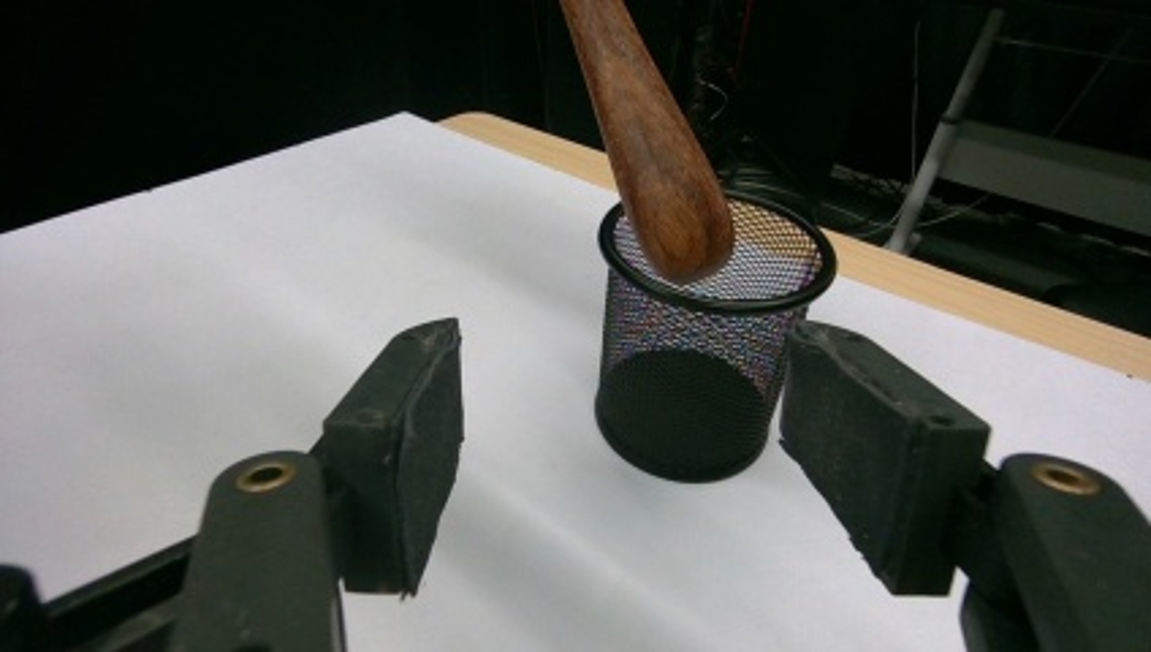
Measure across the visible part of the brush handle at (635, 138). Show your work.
Physical span ≈ 2.3 cm
Edge pixels: (607, 151), (681, 117)
Span in the image = sqrt((681 - 607)^2 + (151 - 117)^2) = 81 px
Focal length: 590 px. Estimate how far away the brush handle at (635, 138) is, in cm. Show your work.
Depth = focal length * physical span / span in the image = 590 * 2.3 / 81 = 16.8 cm
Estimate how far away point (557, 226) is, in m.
0.43
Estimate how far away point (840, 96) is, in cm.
143.8
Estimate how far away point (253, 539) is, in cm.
5.6
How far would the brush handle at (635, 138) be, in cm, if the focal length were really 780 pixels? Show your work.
Depth = focal length * physical span / span in the image = 780 * 2.3 / 81 = 22.1 cm
